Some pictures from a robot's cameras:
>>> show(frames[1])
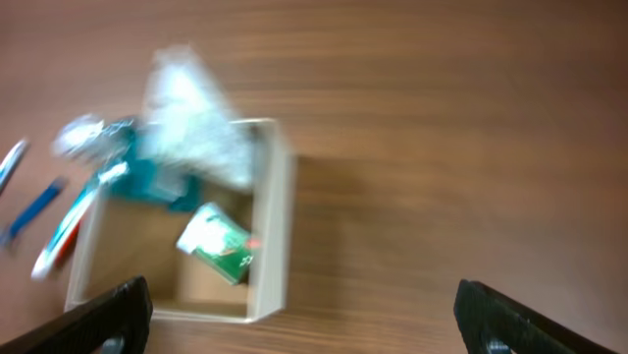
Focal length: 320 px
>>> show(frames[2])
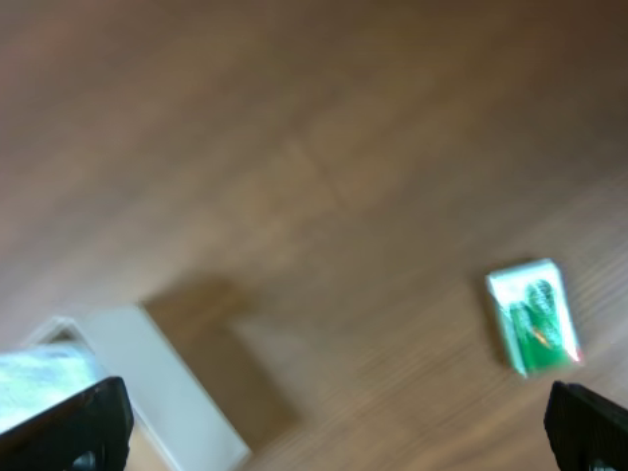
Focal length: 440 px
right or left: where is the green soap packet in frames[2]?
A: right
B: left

A

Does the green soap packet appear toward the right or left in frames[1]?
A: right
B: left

B

